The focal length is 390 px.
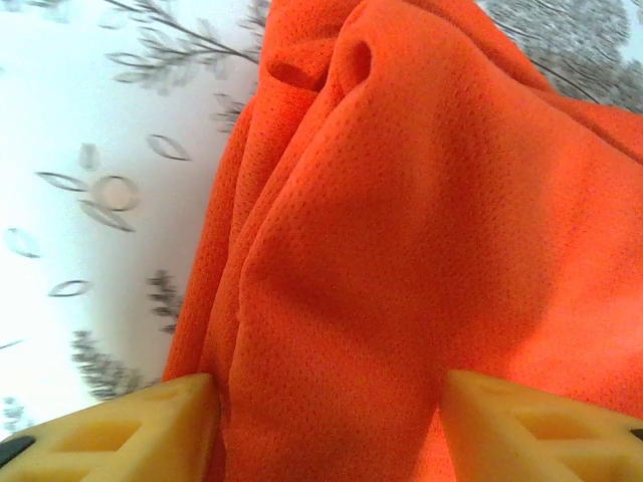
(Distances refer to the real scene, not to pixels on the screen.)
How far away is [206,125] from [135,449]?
63 mm

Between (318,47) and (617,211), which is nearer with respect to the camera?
(318,47)

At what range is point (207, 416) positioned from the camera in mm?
88

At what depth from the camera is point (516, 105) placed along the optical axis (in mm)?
92

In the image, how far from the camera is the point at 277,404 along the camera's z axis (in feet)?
0.267

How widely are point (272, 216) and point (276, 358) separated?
29 mm

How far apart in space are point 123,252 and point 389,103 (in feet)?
0.208

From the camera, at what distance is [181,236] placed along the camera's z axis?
3.45 inches

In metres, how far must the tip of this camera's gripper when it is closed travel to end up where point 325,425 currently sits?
0.010

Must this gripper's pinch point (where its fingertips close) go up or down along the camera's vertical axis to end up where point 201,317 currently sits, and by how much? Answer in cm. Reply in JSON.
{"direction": "up", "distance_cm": 1.9}

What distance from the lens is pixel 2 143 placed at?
7.2 centimetres

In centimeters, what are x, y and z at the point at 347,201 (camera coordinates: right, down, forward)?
(0.5, -0.8, 7.9)

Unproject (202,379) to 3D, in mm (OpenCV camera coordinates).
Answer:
(-27, 31, 87)

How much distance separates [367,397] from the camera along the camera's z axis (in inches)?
3.51

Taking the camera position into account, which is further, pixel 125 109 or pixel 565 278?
pixel 565 278

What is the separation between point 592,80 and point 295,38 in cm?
11.2

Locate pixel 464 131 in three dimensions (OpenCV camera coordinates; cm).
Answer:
(3.1, -2.4, 8.7)

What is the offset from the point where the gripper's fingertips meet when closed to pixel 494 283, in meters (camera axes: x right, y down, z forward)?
(0.041, -0.025, 0.003)

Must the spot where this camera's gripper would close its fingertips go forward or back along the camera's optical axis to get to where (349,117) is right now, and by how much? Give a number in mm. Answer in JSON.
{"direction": "back", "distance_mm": 17}

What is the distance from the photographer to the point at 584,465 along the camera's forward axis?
0.059 meters

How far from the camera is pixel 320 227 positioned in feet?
0.258

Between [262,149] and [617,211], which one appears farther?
[617,211]

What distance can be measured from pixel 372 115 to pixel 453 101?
2.2 centimetres

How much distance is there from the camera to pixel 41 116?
0.074 meters

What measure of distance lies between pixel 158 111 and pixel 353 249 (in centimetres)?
5.0
